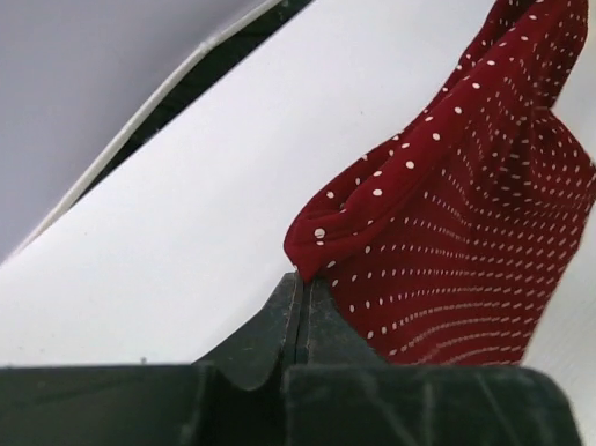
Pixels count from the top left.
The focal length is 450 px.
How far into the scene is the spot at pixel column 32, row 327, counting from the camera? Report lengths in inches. 21.4 in
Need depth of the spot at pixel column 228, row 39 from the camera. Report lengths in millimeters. 690 mm
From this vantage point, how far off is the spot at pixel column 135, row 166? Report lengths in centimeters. 60.7 cm
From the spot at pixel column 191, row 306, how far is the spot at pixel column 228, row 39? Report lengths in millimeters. 413 mm
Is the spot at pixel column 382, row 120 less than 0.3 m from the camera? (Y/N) N
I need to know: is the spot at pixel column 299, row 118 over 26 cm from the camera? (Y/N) Y
